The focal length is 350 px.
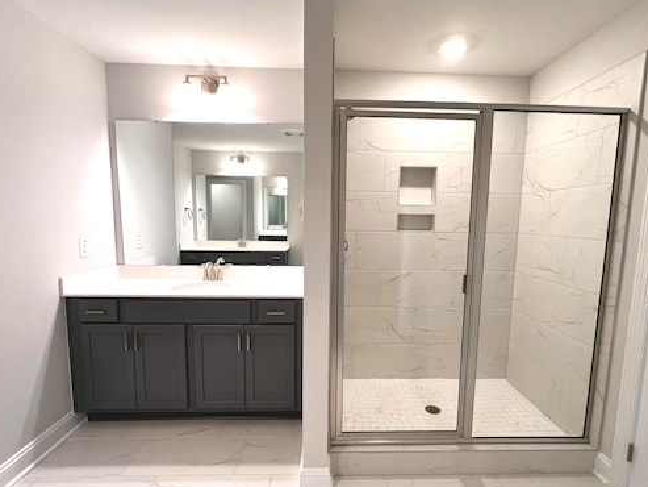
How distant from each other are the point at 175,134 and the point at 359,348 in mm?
2200

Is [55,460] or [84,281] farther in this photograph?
[84,281]

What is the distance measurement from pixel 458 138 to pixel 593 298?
4.63 feet

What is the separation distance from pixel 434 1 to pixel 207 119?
171 cm

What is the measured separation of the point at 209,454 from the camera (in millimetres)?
1999

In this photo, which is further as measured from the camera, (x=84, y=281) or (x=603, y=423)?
(x=84, y=281)

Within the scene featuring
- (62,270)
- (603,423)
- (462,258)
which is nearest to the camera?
(603,423)

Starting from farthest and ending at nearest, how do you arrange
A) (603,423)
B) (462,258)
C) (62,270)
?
(462,258), (62,270), (603,423)

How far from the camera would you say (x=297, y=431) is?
2.22m

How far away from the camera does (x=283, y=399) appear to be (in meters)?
2.24

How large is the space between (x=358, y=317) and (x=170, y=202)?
1.74 meters

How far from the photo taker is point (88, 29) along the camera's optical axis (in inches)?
85.8

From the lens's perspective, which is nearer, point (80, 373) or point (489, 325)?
point (80, 373)

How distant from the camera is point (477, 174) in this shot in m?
1.86

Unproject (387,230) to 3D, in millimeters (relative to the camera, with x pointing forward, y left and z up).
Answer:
(2809, -518, 93)

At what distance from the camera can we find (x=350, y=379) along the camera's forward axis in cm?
279

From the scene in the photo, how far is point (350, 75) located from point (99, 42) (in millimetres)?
1654

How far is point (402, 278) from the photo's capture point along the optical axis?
283cm

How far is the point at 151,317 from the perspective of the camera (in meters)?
2.23

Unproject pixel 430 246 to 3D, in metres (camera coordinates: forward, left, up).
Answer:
(2.79, -0.87, -0.03)

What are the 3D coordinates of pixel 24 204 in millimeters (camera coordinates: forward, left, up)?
(1931, 1573, 196)

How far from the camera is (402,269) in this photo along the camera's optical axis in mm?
2822

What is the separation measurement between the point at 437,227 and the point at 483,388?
130 cm
